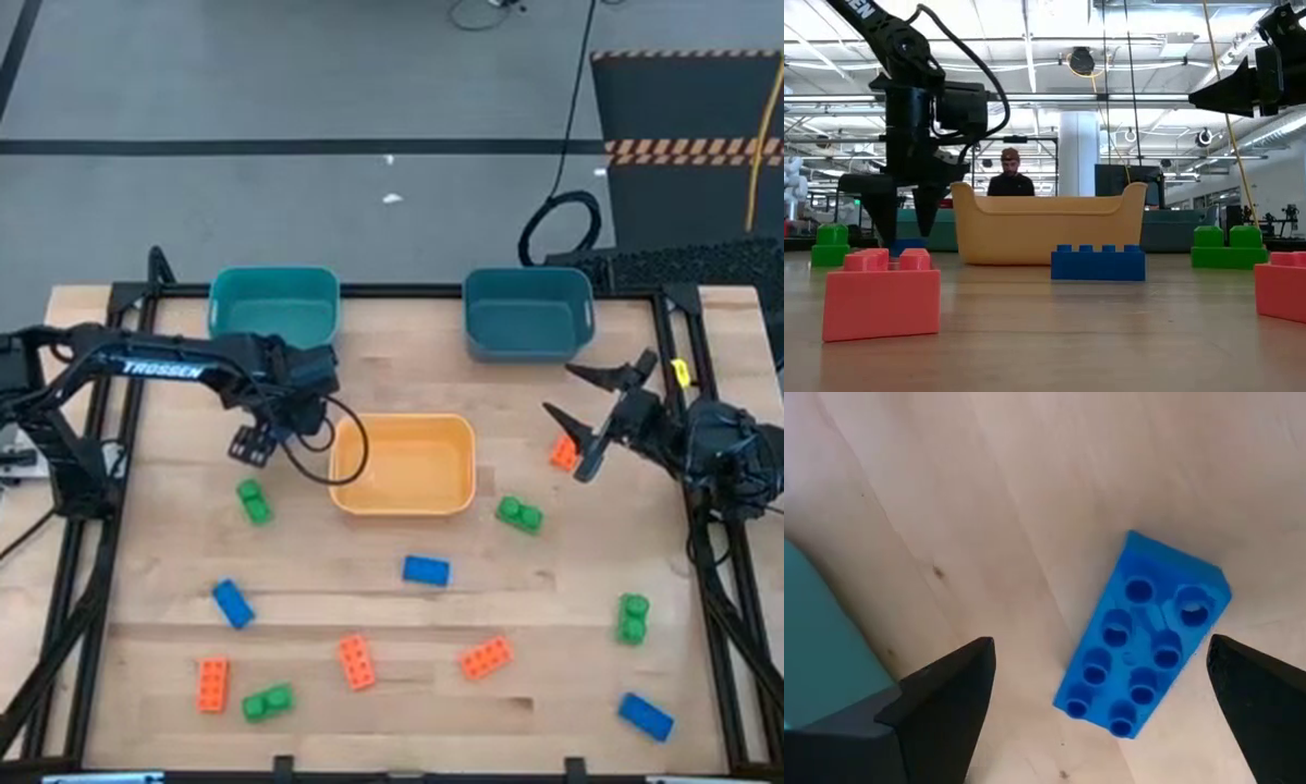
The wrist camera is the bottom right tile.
Operator: For a two-finger grasp, how wide is the blue block at x=1141, y=636? Tell me briefly.
Robot: 3.4 centimeters or so.
